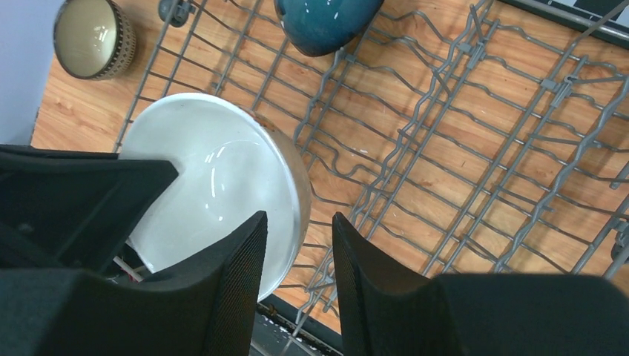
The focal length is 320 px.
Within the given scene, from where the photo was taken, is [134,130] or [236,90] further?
[236,90]

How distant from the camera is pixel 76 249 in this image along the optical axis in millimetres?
156

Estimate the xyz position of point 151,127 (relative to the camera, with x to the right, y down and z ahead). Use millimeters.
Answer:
(-86, -26, 172)

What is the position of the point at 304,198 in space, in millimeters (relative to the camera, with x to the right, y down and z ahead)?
(-3, 11, 153)

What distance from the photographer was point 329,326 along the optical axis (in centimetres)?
38.6

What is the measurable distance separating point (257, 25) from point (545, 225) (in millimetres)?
390

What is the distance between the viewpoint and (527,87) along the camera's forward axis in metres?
0.31

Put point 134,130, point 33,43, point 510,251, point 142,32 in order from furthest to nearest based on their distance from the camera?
1. point 33,43
2. point 142,32
3. point 510,251
4. point 134,130

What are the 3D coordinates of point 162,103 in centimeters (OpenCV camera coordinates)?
(-7.4, -3.6, 15.7)

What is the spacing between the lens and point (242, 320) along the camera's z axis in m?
0.10

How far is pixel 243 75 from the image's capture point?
406 mm

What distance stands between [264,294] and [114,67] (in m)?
0.40

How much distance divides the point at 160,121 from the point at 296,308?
1.011 feet

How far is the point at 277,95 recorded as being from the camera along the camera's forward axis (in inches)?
15.49

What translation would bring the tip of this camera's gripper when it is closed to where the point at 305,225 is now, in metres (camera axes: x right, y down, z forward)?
(0.003, 0.005, 0.010)

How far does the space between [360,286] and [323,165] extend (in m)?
0.31

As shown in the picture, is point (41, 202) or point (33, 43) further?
point (33, 43)

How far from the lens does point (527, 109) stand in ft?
1.01

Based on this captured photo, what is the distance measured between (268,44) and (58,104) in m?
0.37

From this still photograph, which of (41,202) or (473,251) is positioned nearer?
(41,202)

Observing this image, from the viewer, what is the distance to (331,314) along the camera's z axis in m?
0.39

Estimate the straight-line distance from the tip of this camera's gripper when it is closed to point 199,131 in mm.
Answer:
85

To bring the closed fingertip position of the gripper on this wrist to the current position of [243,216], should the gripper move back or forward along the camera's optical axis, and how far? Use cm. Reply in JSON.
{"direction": "forward", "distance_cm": 6.0}

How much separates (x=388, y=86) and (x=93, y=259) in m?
0.31

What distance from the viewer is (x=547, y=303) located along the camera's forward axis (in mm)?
32

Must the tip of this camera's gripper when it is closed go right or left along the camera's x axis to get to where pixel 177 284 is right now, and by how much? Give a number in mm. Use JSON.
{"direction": "left", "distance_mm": 21}

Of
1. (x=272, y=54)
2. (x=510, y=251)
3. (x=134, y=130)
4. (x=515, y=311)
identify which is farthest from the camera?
(x=272, y=54)
